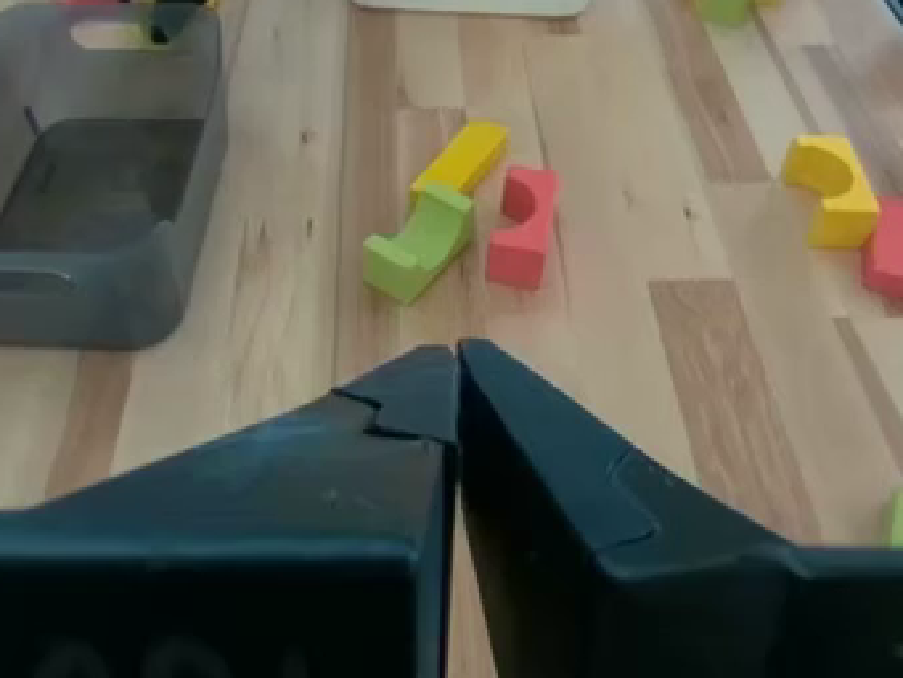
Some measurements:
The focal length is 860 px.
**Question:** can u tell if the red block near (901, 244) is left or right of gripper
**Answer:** right

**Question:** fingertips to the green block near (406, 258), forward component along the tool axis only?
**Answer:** 30.5 centimeters

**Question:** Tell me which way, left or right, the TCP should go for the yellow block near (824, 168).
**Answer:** right

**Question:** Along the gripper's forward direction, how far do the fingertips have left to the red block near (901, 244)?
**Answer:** 31.9 centimeters

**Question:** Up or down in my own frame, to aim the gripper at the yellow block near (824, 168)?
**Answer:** down

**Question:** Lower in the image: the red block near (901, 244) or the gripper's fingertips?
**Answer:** the gripper's fingertips

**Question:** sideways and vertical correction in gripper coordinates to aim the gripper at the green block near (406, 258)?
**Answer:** right 0.6 centimeters and down 10.6 centimeters

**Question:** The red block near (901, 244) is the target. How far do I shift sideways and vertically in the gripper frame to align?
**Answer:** right 26.5 centimeters and down 10.4 centimeters

